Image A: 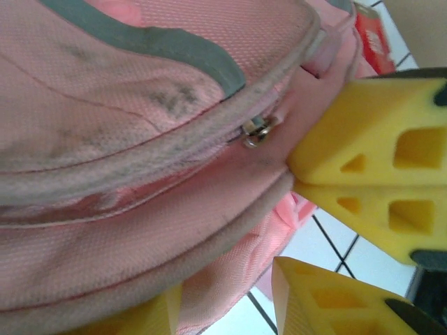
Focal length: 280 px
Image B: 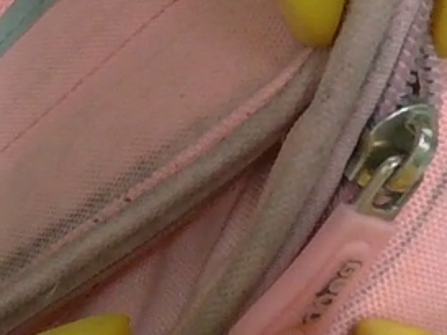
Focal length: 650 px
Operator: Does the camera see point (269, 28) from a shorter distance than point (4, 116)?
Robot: yes
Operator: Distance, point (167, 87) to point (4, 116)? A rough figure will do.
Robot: 0.05 meters
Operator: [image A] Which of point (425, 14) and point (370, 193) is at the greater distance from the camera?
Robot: point (425, 14)
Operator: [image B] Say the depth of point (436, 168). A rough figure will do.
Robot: 0.09 meters
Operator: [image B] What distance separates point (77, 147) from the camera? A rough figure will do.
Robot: 0.12 meters
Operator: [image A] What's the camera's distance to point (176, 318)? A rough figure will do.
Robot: 0.08 meters
